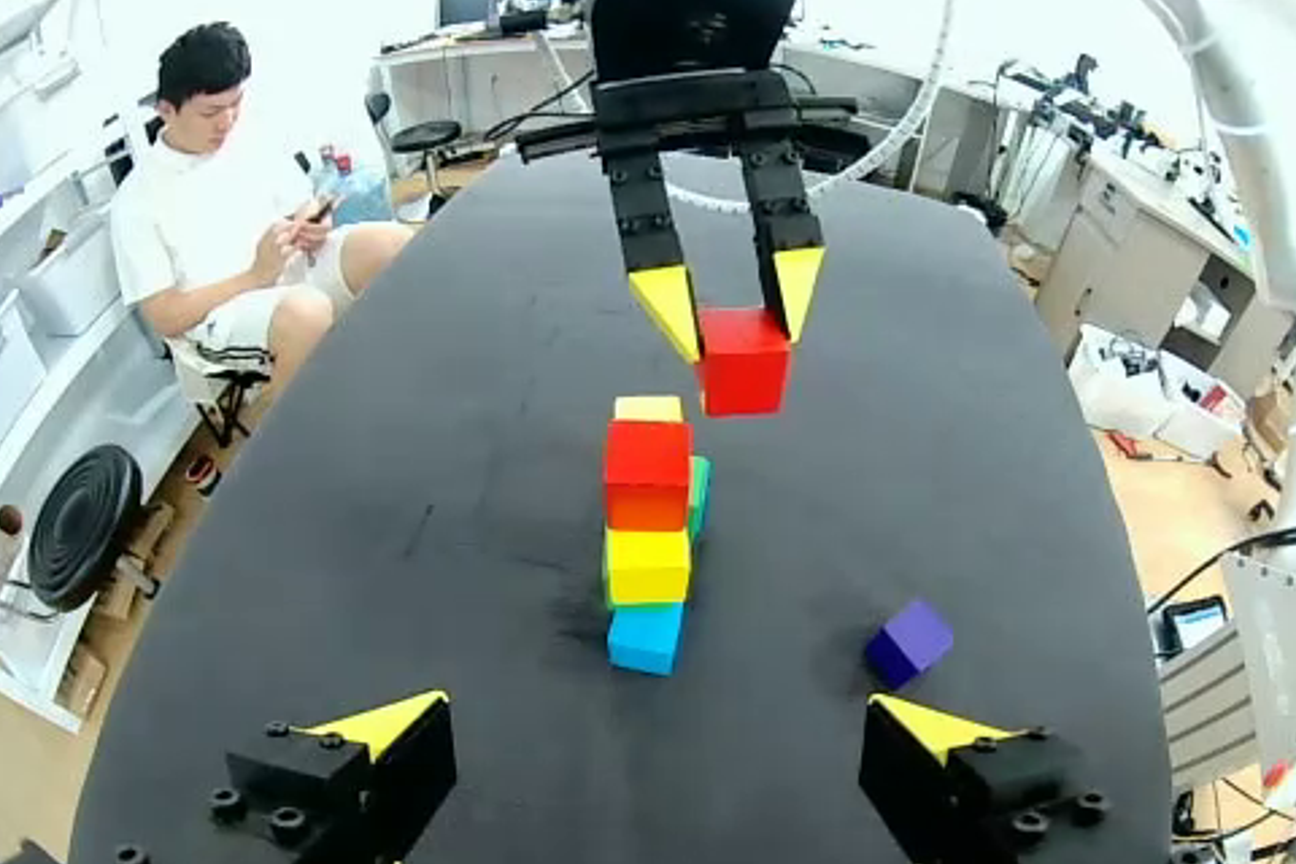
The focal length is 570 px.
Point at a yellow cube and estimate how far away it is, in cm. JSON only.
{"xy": [643, 562], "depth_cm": 21.4}
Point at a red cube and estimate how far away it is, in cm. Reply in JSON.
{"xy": [746, 349], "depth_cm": 19.9}
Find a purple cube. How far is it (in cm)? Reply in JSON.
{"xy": [908, 646], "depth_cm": 25.4}
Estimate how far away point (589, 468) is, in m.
0.352
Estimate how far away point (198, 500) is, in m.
1.165
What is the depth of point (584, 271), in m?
0.489
